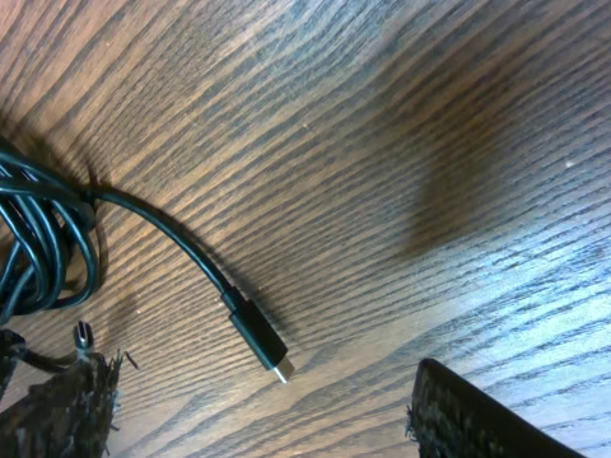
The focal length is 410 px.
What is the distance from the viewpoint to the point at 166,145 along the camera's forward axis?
0.428ft

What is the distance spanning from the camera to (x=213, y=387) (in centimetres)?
17.6

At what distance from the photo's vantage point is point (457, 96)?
101mm

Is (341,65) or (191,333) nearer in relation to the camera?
(341,65)

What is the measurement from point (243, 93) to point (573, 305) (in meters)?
0.106

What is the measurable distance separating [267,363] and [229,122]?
3.31 inches

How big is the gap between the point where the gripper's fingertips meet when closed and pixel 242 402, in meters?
0.091

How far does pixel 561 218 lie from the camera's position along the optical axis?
4.16 inches

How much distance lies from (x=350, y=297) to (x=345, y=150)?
0.048m

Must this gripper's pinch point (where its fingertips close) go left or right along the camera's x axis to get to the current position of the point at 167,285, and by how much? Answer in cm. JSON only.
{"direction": "left", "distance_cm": 4.6}

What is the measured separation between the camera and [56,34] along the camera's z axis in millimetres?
125

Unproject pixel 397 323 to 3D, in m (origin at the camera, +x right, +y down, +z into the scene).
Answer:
(0.029, 0.030, 0.133)

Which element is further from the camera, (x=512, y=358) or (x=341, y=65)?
(x=512, y=358)

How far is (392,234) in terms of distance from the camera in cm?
12.1

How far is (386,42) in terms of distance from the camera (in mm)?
100

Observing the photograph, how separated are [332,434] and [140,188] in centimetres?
12.0

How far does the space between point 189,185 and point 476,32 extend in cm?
9.1

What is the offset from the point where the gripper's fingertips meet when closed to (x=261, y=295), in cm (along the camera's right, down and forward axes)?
(-0.8, -1.1, 5.1)

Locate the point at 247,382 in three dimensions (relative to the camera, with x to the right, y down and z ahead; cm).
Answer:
(-2.4, 6.3, 16.8)

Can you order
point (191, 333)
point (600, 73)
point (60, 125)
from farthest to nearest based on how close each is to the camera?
1. point (191, 333)
2. point (60, 125)
3. point (600, 73)

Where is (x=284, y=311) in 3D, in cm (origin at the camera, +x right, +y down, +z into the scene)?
(-0.8, 2.9, 14.5)

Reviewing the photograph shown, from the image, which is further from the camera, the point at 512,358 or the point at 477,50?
the point at 512,358

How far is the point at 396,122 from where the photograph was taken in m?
0.107

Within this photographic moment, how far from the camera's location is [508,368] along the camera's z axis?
0.128 meters

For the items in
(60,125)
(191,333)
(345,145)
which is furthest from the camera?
(191,333)

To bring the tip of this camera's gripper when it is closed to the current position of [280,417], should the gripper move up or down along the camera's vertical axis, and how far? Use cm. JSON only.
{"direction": "down", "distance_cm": 4.4}

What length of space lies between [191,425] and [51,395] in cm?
14.1
